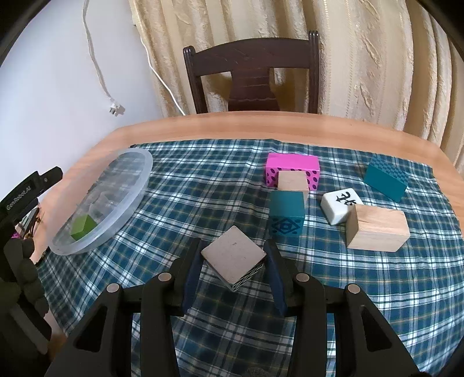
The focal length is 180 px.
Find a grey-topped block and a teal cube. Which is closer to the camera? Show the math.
Grey-topped block: at (232, 252), depth ≈ 10.6 cm
Teal cube: at (286, 214), depth ≈ 13.5 cm
Depths: 10.6 < 13.5
Closer: grey-topped block
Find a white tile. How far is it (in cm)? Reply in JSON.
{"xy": [342, 207], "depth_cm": 14.2}
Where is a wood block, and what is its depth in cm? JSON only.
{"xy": [377, 229], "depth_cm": 10.8}
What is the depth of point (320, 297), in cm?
6.1
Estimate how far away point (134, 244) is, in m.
0.167
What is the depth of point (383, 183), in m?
0.158
